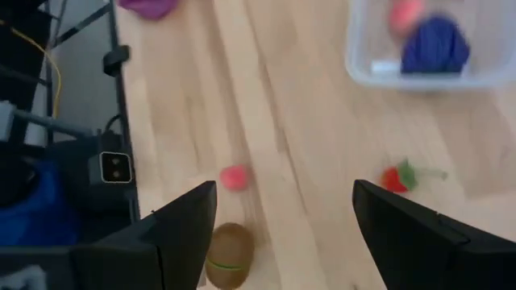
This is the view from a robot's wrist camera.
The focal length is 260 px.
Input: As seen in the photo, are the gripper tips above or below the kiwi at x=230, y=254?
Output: In the photo, the gripper tips are above the kiwi at x=230, y=254.
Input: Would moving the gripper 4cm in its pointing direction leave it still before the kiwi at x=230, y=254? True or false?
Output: true
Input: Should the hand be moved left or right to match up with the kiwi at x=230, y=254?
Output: I'd say left.
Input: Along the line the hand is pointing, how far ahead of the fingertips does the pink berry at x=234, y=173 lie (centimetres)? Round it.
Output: Roughly 16cm.
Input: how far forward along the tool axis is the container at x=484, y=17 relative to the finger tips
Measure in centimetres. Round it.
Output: I'd say 16cm.
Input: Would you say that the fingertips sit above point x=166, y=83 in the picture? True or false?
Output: False.
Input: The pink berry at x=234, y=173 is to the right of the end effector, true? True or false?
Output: false
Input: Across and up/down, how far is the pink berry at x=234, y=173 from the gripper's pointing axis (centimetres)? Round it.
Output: It's 4cm to the left and 7cm down.
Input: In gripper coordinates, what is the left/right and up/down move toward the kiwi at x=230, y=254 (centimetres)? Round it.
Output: To center the kiwi at x=230, y=254 on the tool axis, the gripper moves 4cm to the left and 14cm down.
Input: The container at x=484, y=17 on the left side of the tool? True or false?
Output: false
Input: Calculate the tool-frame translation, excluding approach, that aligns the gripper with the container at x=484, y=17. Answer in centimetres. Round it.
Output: Move the gripper 19cm to the right and 8cm up.
